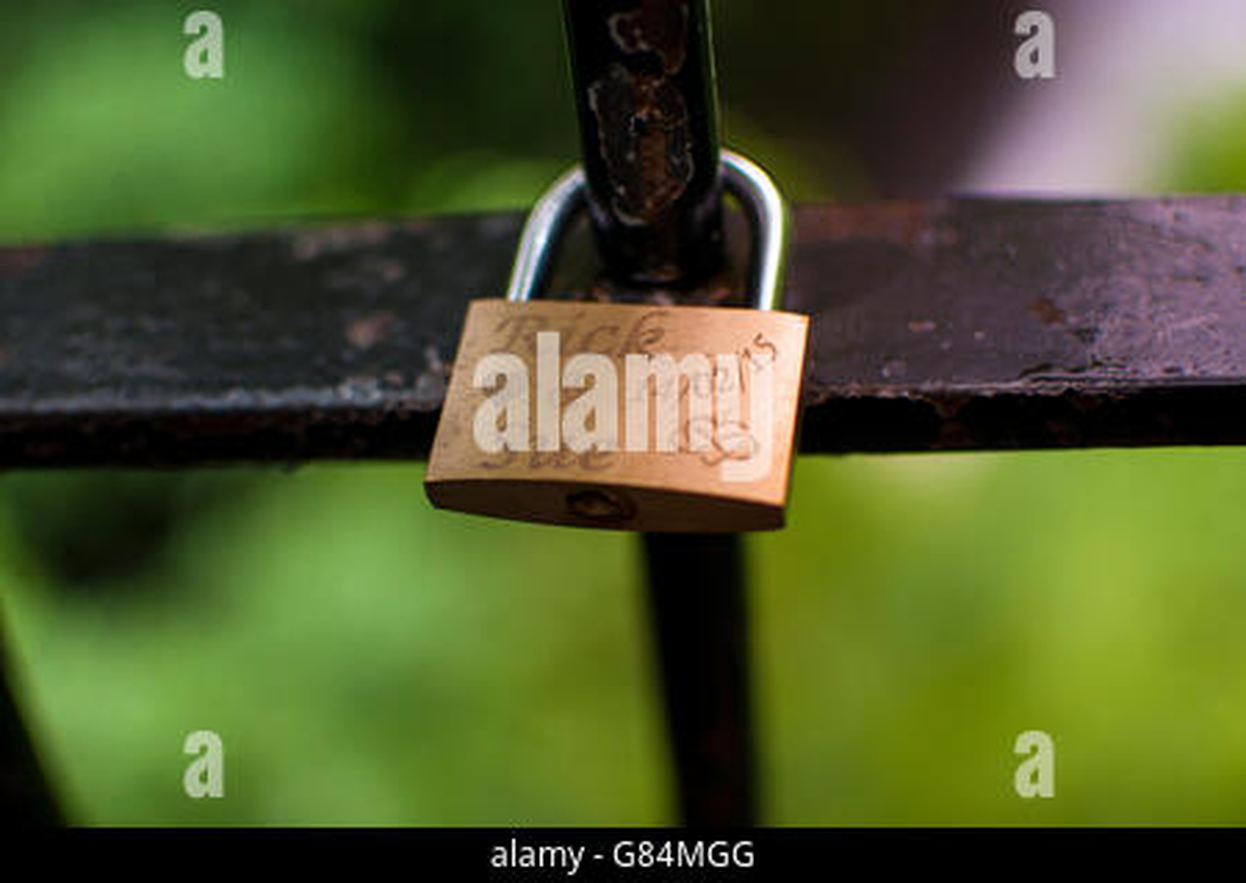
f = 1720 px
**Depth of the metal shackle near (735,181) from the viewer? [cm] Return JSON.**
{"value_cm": 19.7}

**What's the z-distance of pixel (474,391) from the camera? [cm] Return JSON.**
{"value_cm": 18.4}

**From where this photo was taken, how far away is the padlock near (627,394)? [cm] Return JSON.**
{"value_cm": 17.9}

